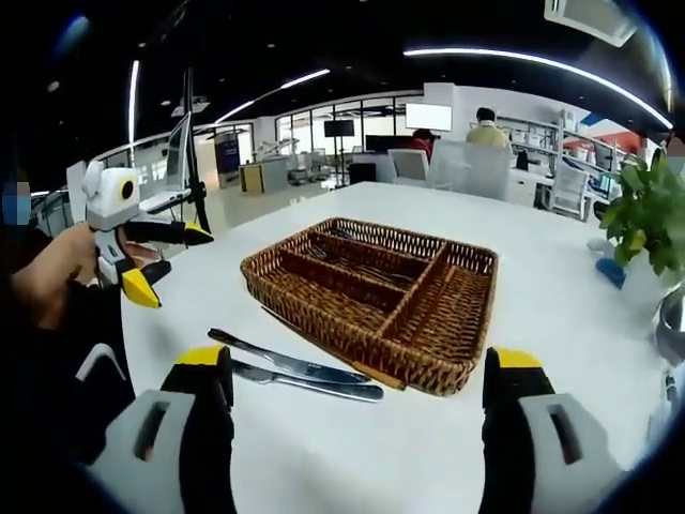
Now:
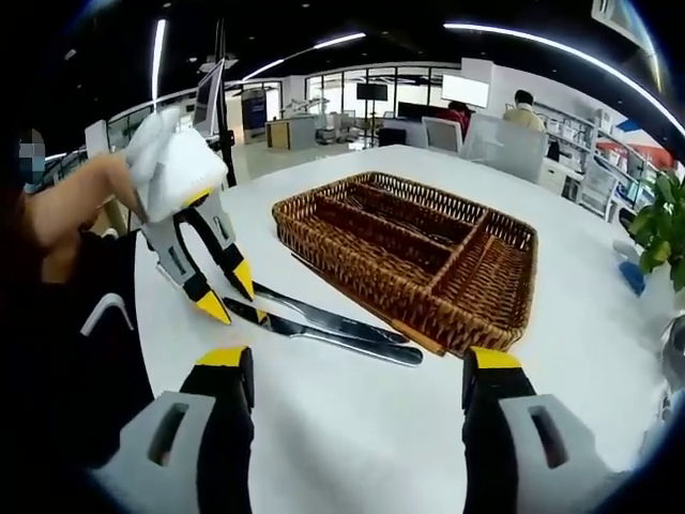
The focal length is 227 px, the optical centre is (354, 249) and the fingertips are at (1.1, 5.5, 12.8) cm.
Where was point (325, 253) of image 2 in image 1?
[288, 306]
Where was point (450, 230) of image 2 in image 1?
[409, 268]
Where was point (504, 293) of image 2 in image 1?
[466, 322]
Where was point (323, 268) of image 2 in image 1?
[289, 318]
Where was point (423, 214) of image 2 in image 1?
[381, 256]
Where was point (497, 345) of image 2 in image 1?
[451, 376]
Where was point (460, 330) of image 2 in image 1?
[414, 367]
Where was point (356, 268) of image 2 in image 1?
[315, 318]
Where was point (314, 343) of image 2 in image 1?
[284, 387]
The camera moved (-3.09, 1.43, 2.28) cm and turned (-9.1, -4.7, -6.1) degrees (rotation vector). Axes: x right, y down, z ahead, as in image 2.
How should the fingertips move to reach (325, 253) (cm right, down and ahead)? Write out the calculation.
In image 1: (288, 306)
Lens distortion: too large to triangulate
Depth by eye ≈ 25.5 cm
Right of the camera = (x - centre x) × depth / focal length = (325 - 354) × 25.5 / 227 = -3.3 cm
Down from the camera = (y - centre y) × depth / focal length = (253 - 249) × 25.5 / 227 = 0.4 cm
Offset = (right, down, depth) - fingertips = (-3.3, 0.4, 25.5) - (1.1, 5.5, 12.8) = (-4.4, -5.1, 12.7) cm
Would the fingertips close on that exact spot? no
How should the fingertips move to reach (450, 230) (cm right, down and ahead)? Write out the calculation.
In image 1: (409, 268)
Lens distortion: too large to triangulate
Depth by eye ≈ 31.5 cm
Right of the camera ≈ 14.1 cm
Down from the camera ≈ -2.8 cm
Offset = (right, down, depth) - fingertips = (14.1, -2.8, 31.5) - (1.1, 5.5, 12.8) = (13.0, -8.3, 18.7) cm
Would the fingertips close on that exact spot? no
